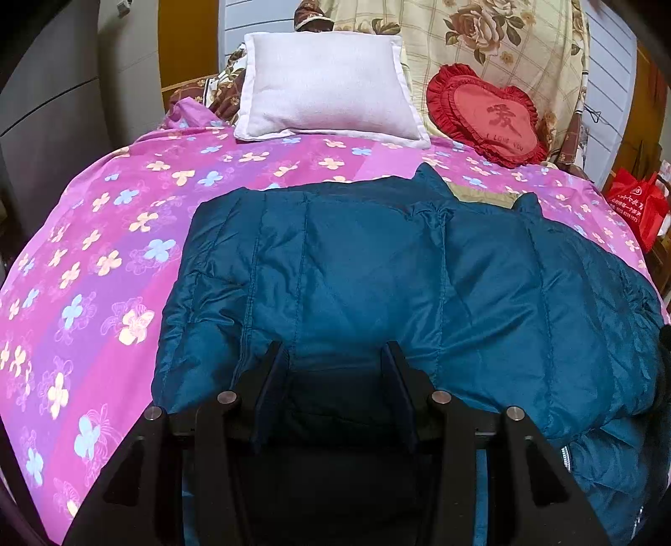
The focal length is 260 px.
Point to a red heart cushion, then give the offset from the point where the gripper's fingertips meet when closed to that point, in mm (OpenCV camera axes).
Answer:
(487, 114), offset (448, -530, 415)

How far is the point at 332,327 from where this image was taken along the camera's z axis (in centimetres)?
12.1

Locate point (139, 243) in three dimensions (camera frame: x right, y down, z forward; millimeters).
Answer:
(-214, -41, 219)

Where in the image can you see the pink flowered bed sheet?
(105, 252)

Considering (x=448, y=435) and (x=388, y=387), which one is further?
(x=388, y=387)

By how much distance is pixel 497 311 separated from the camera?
11.6cm

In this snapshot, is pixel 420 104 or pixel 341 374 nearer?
pixel 341 374

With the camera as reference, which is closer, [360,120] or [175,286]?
[175,286]

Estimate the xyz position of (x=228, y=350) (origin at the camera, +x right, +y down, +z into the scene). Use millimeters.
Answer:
(-50, 32, 111)

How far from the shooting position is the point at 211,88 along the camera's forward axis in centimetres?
52.2

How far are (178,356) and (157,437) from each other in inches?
2.27

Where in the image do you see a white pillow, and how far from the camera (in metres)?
[327,84], 0.412 metres

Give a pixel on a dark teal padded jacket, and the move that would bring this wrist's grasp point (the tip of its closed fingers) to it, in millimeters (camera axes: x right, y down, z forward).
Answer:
(378,273), offset (22, -39, -1)

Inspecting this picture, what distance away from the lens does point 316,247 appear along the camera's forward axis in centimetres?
13.4

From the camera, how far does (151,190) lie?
29.0cm

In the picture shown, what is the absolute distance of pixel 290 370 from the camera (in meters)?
0.113

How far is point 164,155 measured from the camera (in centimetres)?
35.8

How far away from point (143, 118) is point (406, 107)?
4.274 feet

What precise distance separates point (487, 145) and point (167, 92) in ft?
4.201

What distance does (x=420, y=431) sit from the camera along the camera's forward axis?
0.067m

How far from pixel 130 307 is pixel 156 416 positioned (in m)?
0.155
